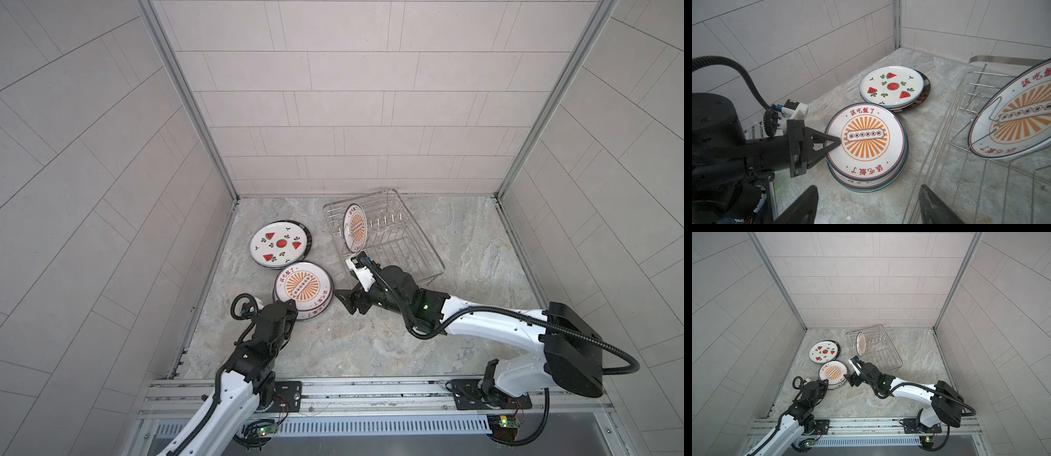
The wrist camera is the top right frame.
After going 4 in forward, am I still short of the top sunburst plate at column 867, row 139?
yes
